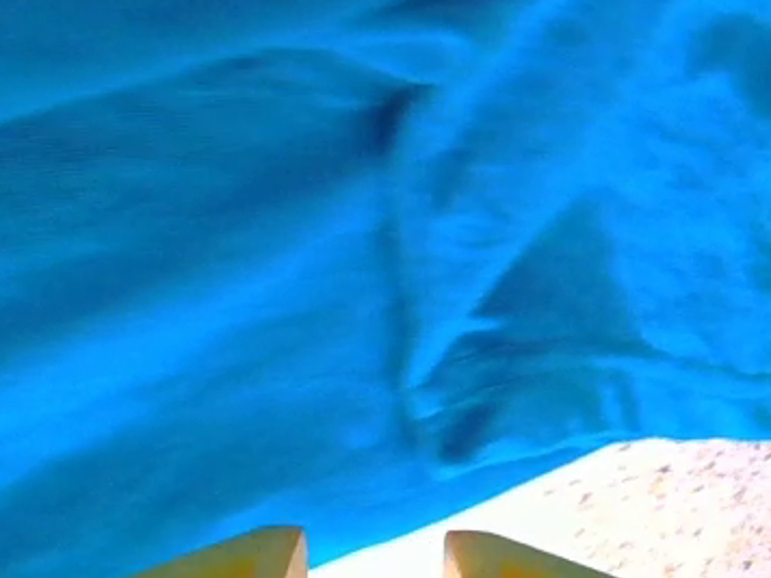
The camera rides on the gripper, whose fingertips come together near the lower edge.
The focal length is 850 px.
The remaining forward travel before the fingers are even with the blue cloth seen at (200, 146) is 2.2 inches.
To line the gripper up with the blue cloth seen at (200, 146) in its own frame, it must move 1.2 inches up.
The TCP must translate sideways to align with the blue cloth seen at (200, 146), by 1.1 inches to the left.
